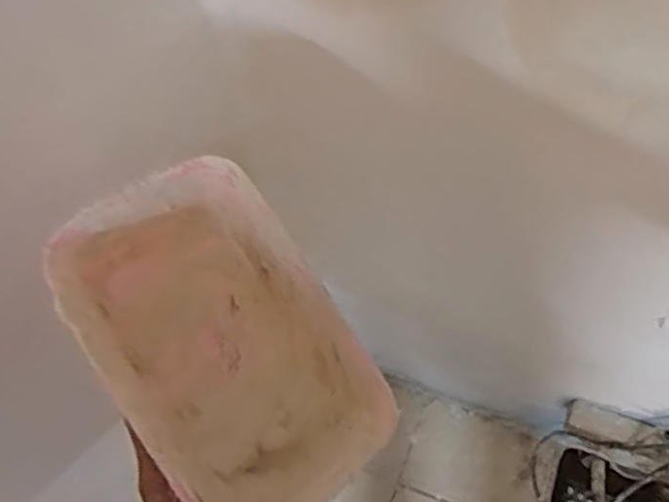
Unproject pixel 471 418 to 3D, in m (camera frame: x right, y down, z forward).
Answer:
(0.292, 0.350, 1.338)

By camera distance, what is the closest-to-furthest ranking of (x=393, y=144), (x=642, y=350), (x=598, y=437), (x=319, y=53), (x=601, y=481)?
(x=319, y=53) < (x=393, y=144) < (x=642, y=350) < (x=598, y=437) < (x=601, y=481)

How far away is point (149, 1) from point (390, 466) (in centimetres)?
104.7

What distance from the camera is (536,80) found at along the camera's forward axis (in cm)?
40.5

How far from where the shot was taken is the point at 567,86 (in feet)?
1.297

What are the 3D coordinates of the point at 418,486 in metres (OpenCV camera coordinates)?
(0.178, 0.474, 1.325)

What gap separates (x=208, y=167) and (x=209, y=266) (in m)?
0.077

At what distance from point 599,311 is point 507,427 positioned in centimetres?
62.4

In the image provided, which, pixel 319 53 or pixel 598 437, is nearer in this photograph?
pixel 319 53

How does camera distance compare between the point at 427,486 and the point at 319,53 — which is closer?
the point at 319,53

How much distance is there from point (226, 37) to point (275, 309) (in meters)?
0.251

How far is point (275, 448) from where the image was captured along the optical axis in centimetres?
38.2

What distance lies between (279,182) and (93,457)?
11.50 inches

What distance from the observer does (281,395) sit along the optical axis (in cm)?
38.7

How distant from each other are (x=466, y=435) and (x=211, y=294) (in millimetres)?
1054

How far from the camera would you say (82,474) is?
0.561m

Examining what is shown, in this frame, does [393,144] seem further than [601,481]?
No

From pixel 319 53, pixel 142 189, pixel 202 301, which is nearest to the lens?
pixel 142 189

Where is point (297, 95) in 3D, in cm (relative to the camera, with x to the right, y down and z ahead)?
(-3.4, -15.0, 60.3)

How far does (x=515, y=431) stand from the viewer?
4.353 feet

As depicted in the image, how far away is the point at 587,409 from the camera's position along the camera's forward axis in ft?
3.277

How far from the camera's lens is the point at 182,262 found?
403 millimetres

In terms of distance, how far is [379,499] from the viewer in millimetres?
1279
